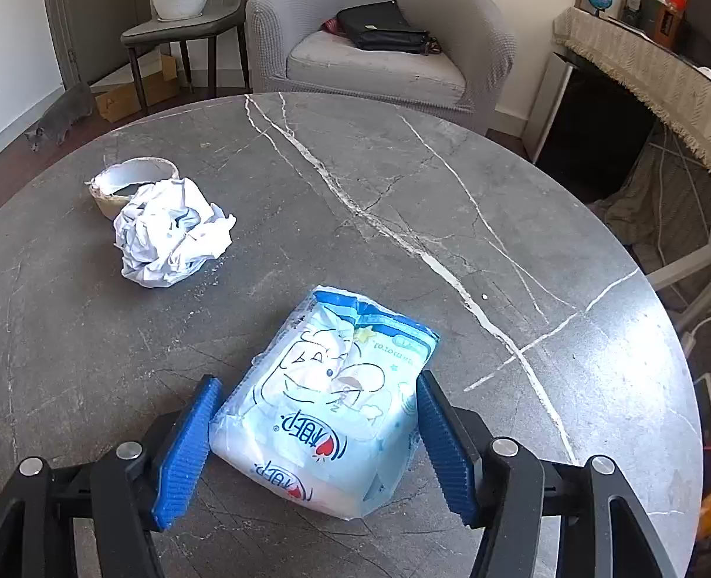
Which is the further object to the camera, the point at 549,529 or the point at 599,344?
the point at 599,344

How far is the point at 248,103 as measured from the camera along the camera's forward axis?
0.856ft

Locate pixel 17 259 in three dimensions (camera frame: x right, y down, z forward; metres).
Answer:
(-0.194, -0.016, 0.140)

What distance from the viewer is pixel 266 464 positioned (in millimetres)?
93

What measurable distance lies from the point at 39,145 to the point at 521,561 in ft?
6.49

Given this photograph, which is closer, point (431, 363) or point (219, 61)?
point (431, 363)

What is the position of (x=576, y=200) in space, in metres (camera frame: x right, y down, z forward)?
(0.173, -0.066, 0.235)

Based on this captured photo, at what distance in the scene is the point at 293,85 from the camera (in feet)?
2.76

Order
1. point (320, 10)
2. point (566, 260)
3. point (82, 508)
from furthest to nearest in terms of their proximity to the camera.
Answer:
point (320, 10) > point (566, 260) > point (82, 508)

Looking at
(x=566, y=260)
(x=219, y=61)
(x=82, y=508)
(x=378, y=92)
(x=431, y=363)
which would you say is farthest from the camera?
(x=219, y=61)

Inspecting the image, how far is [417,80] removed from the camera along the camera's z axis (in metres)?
0.81

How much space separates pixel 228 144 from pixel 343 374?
0.604ft

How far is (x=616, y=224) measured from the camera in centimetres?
109.7

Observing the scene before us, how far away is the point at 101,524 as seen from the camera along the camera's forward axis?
0.04 meters

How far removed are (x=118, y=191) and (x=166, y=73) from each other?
64.17 inches

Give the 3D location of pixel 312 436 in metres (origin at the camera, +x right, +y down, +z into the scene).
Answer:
(-0.012, 0.042, 0.097)

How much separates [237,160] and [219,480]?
0.18 metres

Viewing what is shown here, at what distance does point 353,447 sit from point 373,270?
8.8 centimetres

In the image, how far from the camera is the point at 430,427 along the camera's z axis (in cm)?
9.9

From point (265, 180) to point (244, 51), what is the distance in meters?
1.45

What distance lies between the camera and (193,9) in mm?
905

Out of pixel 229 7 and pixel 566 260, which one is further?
pixel 229 7

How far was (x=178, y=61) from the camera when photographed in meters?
1.31
